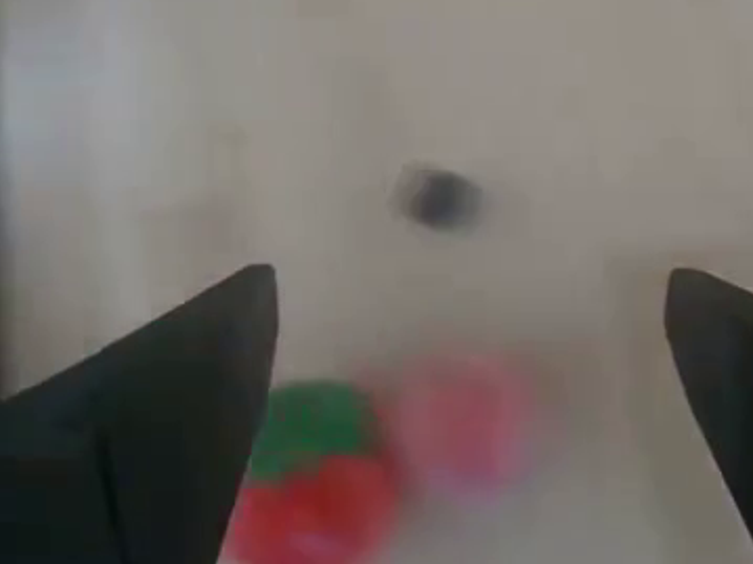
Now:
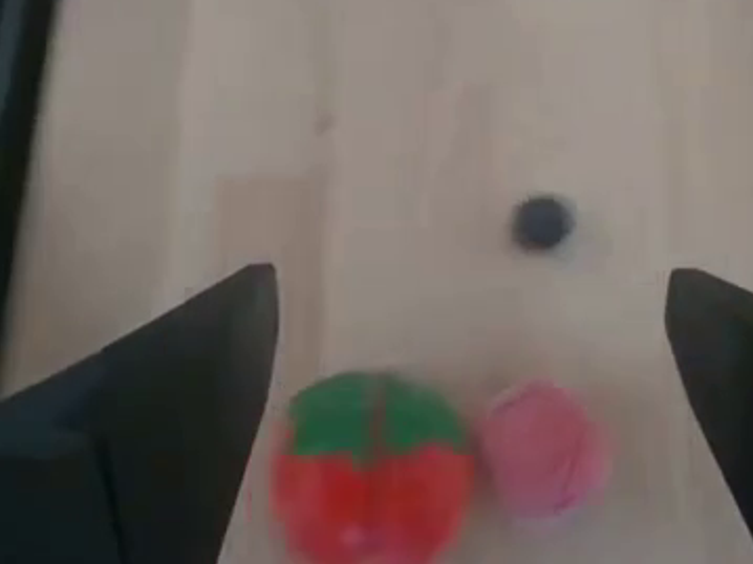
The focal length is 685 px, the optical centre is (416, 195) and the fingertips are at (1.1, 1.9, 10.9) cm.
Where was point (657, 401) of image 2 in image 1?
[584, 364]
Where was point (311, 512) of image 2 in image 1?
[245, 532]
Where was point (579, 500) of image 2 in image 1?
[504, 476]
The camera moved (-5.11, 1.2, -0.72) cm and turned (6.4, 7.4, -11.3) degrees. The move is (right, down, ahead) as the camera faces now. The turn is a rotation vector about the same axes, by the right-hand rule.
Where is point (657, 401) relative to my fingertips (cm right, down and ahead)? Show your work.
In image 1: (584, 364)
Lens distortion: small
Corrected for the turn = (584, 364) rotated by (-6.4, -7.4, 11.3) degrees = (453, 465)
Parallax in x = 453 − 657 = -204 px
Pixels from centre = 453 − 416 = 37 px
Depth = (focal length × move right − pixels from centre × move ahead) / parallax = (685 × (-5.11) − 37 × (-0.72)) / (-204) = (-3500.35 − (-26.64)) / (-204) = -3473.71 / (-204) = 17.0 cm
Right of the camera = (x − centre x) × depth / focal length = (657 − 416) × 17.0 / 685 = 6.0 cm
Down from the camera = (y − centre y) × depth / focal length = (401 − 195) × 17.0 / 685 = 5.1 cm
From the fingertips = (right, down, depth) − fingertips = (6.0, 5.1, 17.0) − (1.1, 1.9, 10.9) = (4.9, 3.2, 6.1) cm
Between the fingers? no
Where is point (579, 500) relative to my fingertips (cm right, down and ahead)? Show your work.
In image 1: (504, 476)
Lens distortion: small
Corrected for the turn = (504, 476) rotated by (-6.4, -7.4, 11.3) degrees = (351, 572)
Parallax in x = 351 − 579 = -228 px
Pixels from centre = 351 − 416 = -65 px
Depth = (focal length × move right − pixels from centre × move ahead) / parallax = (685 × (-5.11) − (-65) × (-0.72)) / (-228) = (-3500.35 − 46.8) / (-228) = -3547.15 / (-228) = 15.6 cm
Right of the camera = (x − centre x) × depth / focal length = (579 − 416) × 15.6 / 685 = 3.7 cm
Down from the camera = (y − centre y) × depth / focal length = (500 − 195) × 15.6 / 685 = 6.9 cm
From the fingertips = (right, down, depth) − fingertips = (3.7, 6.9, 15.6) − (1.1, 1.9, 10.9) = (2.6, 5.0, 4.7) cm
Between the fingers? no
